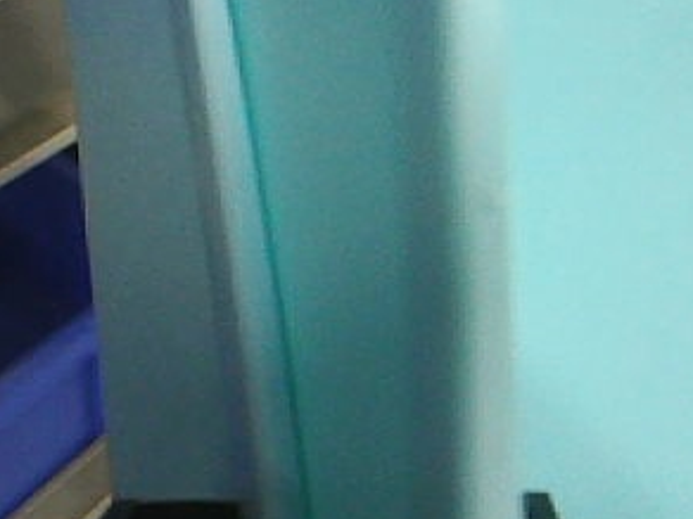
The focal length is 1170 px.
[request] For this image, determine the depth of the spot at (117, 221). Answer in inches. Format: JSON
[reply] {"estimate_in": 6.3}
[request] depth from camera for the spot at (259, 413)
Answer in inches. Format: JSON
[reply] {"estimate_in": 3.7}
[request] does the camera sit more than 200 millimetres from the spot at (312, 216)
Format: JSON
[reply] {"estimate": false}
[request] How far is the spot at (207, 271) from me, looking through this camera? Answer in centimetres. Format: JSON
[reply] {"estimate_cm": 10.9}
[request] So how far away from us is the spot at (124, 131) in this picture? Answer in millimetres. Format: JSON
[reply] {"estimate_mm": 147}
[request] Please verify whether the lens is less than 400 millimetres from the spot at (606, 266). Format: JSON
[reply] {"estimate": true}
